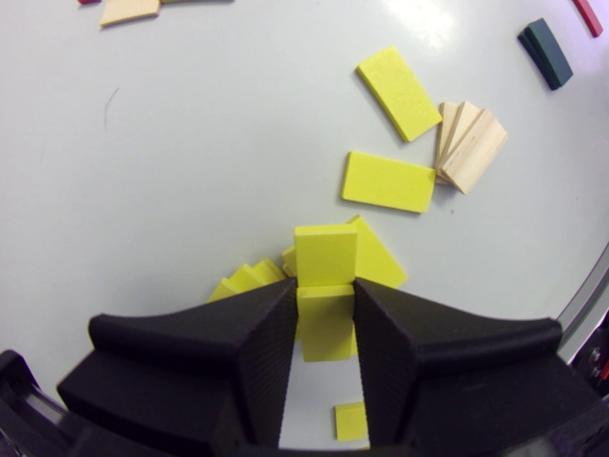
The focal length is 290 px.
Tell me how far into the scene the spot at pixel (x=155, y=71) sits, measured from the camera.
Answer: approx. 112 mm
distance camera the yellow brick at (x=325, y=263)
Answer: approx. 123 mm
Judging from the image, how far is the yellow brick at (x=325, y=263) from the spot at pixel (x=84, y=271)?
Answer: approx. 145 mm
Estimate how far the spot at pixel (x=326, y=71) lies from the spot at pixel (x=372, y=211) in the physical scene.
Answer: approx. 68 mm
